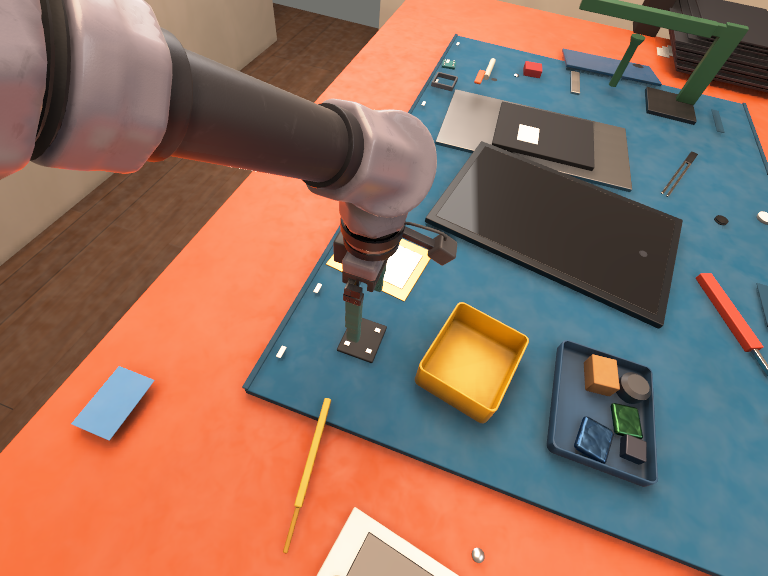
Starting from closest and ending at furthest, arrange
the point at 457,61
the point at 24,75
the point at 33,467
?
the point at 24,75 → the point at 33,467 → the point at 457,61

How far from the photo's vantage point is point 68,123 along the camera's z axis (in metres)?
0.151

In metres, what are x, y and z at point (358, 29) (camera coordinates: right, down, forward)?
(-0.190, -1.924, 3.047)

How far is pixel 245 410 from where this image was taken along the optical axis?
23.29 inches

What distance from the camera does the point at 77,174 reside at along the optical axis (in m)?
1.754

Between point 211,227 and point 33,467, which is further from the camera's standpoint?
point 211,227

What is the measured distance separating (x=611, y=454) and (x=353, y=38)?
10.417 ft

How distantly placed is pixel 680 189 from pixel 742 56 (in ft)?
2.275

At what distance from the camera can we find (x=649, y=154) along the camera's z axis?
1031 mm

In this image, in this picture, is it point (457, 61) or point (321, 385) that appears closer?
point (321, 385)

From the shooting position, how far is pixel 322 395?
1.953 ft

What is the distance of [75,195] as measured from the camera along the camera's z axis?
5.827ft

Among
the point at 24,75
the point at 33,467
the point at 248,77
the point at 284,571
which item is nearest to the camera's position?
the point at 24,75

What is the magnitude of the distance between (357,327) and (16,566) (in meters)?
0.472

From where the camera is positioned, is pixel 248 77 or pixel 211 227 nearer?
pixel 248 77

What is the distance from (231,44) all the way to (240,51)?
0.328 ft

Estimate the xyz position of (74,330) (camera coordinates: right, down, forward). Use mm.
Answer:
(-1090, 150, 1442)

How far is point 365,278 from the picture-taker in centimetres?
45.2

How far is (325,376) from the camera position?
61.3 cm

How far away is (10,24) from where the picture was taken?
125mm

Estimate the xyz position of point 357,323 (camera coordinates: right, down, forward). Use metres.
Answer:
(-0.033, 0.044, 0.505)

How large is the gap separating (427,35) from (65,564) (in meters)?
1.562

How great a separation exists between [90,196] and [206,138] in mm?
2054
